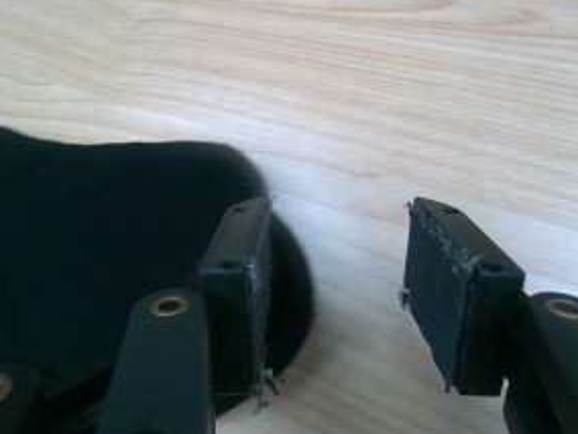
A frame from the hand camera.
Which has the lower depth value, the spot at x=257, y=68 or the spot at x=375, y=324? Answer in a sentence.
Looking at the spot at x=257, y=68 and the spot at x=375, y=324, the camera sits closer to the spot at x=375, y=324.
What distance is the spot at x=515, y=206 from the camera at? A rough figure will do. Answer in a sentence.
Looking through the camera, the spot at x=515, y=206 is about 14 cm away.
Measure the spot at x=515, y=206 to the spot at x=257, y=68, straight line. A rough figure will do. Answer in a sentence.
As the crow flies, the spot at x=515, y=206 to the spot at x=257, y=68 is 12 cm.
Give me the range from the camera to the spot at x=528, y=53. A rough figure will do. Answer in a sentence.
Seen from the camera, the spot at x=528, y=53 lies at a depth of 17 cm.
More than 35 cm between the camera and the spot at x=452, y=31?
no
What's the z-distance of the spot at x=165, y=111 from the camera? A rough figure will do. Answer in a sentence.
The camera sees the spot at x=165, y=111 at a depth of 19 cm.
